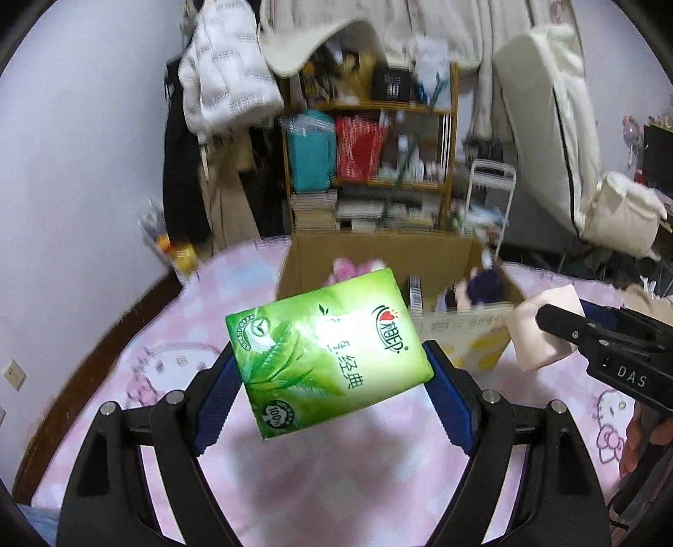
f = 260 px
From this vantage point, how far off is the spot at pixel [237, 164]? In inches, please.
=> Around 37.7 in.
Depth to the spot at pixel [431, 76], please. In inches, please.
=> Around 28.9 in.
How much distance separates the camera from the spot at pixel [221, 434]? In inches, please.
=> Around 8.3 in.
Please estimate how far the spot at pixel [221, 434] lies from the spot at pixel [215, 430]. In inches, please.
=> Around 7.5 in.
